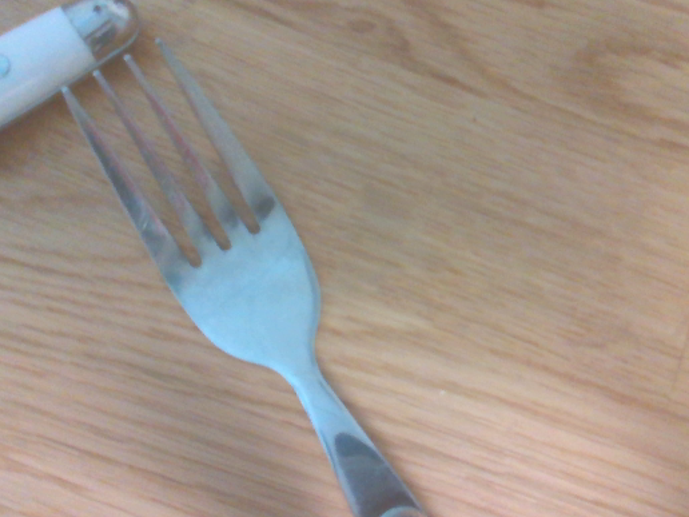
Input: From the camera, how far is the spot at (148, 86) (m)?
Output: 0.170 metres or so.
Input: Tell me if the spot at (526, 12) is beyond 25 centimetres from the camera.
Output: no
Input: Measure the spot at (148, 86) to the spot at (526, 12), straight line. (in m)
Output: That's roughly 0.081 metres.
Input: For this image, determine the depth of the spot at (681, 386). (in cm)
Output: Maybe 16.2 centimetres.
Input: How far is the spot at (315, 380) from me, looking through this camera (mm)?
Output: The depth is 159 millimetres.
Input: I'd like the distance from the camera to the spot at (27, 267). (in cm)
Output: The camera is 16.4 centimetres from the spot at (27, 267).
